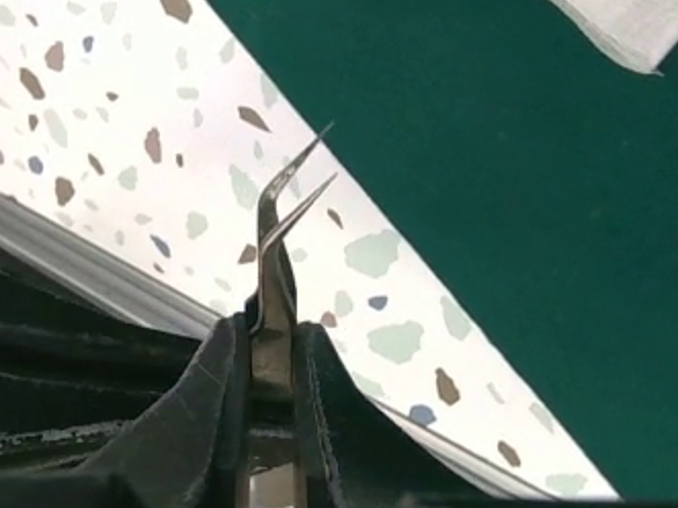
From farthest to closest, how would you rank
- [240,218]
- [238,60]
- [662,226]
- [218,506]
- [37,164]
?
[37,164] > [240,218] > [238,60] > [662,226] > [218,506]

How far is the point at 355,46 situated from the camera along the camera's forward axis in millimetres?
296

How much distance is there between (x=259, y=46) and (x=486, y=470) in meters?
0.21

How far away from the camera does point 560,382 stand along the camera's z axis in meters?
0.32

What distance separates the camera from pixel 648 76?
0.24m

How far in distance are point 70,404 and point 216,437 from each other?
0.176ft

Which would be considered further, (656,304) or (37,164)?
(37,164)

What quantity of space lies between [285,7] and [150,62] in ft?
0.30

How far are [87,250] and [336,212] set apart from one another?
20.6 cm

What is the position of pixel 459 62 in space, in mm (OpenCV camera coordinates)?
(40, -65, 275)

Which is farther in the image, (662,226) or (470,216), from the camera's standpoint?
(470,216)

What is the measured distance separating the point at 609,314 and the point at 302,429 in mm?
217

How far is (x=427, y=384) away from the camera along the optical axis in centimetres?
36.6

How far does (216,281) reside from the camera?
0.42 m

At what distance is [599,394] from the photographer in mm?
309

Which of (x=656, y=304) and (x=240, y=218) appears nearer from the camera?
(x=656, y=304)

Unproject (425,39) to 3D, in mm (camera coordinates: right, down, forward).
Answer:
(29, -74, 278)

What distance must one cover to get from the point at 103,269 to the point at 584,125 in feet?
1.02

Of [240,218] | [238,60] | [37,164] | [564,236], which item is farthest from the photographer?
[37,164]

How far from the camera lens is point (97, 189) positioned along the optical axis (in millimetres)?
446

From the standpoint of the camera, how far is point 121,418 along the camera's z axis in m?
0.14

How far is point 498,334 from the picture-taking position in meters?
0.32

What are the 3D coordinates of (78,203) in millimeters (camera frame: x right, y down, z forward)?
(-154, -30, 466)
